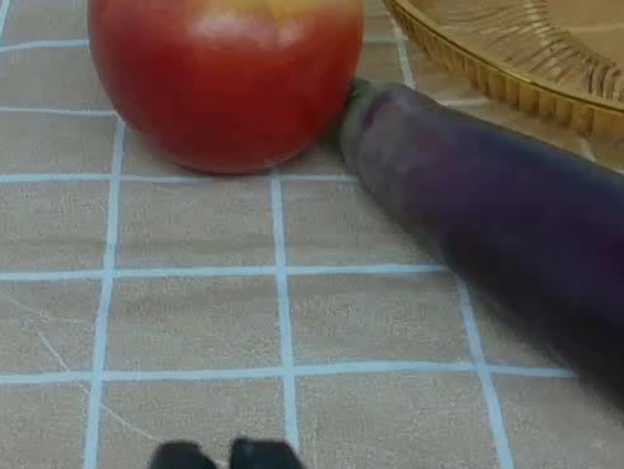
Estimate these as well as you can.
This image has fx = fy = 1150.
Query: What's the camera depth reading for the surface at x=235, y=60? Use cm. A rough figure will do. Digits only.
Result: 31
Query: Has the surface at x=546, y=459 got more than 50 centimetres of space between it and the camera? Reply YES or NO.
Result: NO
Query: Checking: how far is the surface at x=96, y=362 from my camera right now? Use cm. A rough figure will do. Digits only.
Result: 29
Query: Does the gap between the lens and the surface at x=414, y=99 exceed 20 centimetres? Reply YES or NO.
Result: YES
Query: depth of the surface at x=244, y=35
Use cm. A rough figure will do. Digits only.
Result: 31
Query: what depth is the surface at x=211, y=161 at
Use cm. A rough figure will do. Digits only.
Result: 33
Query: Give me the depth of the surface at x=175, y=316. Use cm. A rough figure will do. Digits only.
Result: 30
